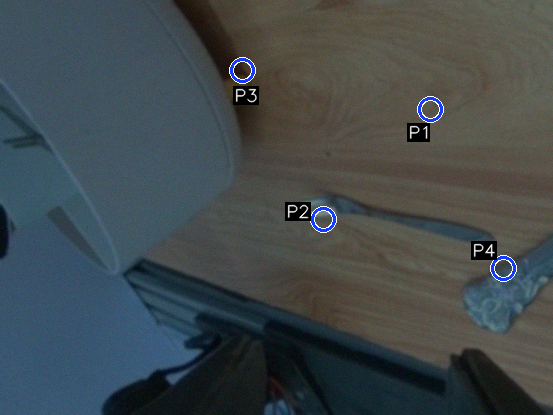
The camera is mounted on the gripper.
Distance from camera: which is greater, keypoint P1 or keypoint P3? keypoint P3
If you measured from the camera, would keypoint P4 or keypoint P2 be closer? keypoint P4
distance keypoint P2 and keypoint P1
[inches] 5.7in
